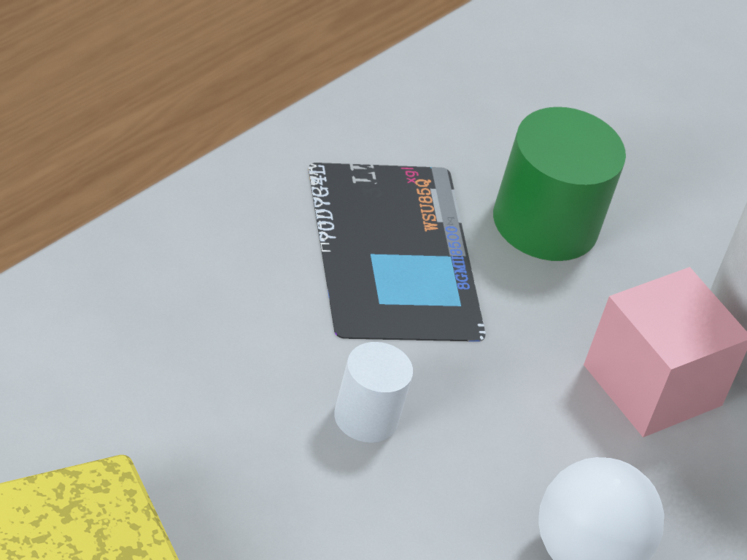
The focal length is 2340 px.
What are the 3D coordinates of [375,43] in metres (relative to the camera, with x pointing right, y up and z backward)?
(0.002, 0.234, -2.313)

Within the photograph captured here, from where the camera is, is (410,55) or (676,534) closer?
(676,534)

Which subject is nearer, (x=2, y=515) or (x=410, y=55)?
(x=2, y=515)

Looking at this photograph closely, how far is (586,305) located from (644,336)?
0.059 metres

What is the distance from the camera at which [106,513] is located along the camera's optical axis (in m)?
0.708

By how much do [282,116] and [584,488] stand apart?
0.219m

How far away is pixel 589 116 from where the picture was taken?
0.851 meters

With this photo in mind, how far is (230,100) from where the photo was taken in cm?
221.8

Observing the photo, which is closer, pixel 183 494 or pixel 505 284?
pixel 183 494

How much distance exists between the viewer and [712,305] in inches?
31.51

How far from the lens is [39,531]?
69.9 cm

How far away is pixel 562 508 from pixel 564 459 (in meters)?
0.057

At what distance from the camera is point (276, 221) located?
0.841m

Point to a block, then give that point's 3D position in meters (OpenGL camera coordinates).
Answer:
[666,351], at (0.098, -0.024, -0.781)

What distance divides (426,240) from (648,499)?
155 millimetres

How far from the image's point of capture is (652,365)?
78.5cm

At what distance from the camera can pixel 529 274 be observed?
846mm

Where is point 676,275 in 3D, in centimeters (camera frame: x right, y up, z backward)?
(10.4, 0.1, -80.7)

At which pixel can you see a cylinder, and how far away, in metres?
[558,183], 0.825 metres
